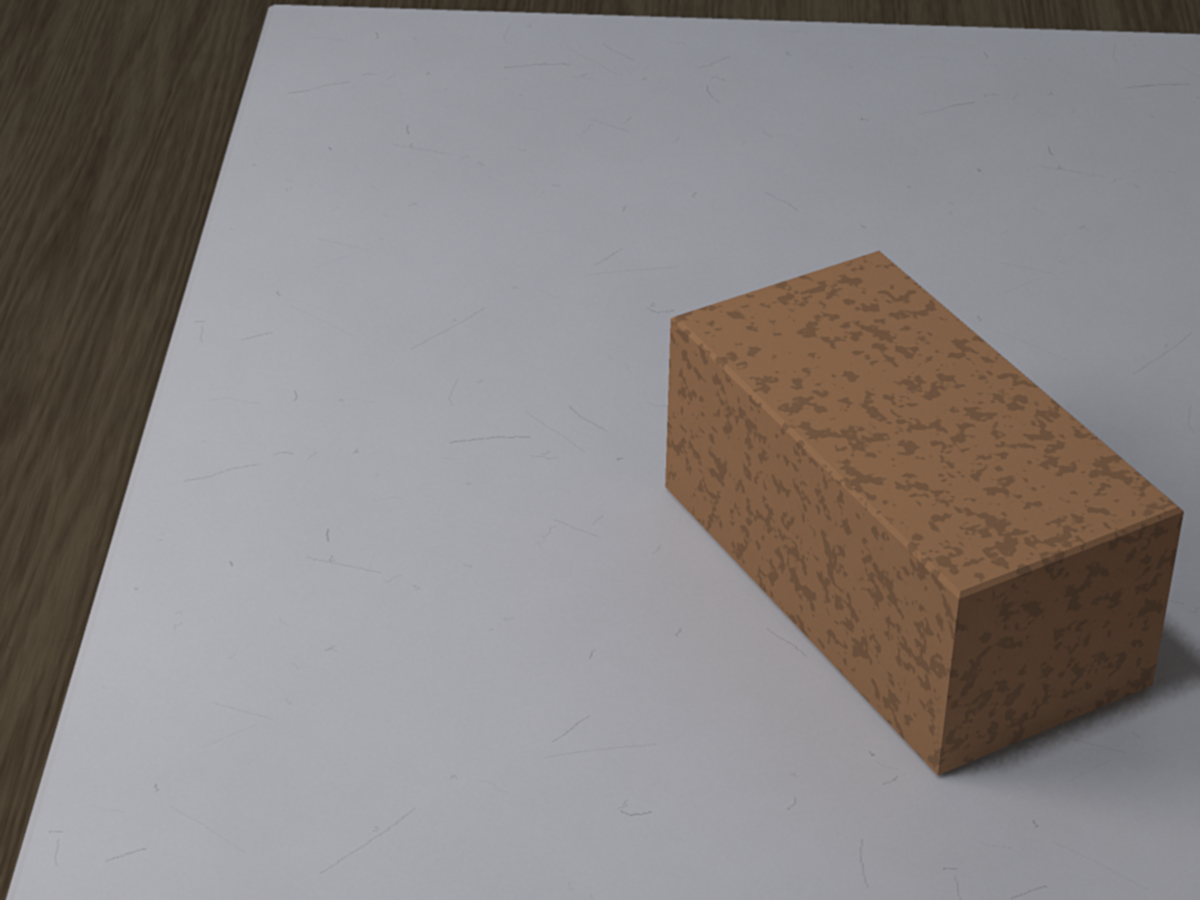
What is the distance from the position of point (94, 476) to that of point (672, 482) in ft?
4.516

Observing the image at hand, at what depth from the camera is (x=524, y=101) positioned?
2.223 ft

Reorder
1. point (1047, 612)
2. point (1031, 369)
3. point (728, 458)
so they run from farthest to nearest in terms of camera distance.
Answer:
point (1031, 369) > point (728, 458) > point (1047, 612)

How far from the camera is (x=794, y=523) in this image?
510mm

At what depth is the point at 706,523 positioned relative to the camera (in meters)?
0.544

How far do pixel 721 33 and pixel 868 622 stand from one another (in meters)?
0.252

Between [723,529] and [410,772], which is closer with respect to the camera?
[410,772]

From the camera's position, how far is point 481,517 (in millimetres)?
548

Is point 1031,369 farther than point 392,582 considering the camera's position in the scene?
Yes

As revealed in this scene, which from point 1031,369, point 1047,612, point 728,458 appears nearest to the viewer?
point 1047,612

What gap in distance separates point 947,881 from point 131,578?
0.557ft

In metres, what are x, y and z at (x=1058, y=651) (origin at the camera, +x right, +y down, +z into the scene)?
(0.082, 0.036, 0.489)

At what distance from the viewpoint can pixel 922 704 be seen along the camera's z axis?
0.488 m

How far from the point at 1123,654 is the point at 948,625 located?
0.046 meters

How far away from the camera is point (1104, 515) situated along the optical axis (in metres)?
0.482

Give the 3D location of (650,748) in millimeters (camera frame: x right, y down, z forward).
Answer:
(9, 54, 496)

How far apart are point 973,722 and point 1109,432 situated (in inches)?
4.25

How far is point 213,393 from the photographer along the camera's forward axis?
0.580m

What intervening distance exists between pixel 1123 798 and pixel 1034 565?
49mm

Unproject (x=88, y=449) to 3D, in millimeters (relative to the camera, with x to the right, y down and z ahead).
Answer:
(-355, 0, 1904)

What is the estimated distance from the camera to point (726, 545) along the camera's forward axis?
53.9cm

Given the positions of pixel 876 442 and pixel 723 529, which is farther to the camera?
pixel 723 529

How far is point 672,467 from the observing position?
21.64 inches
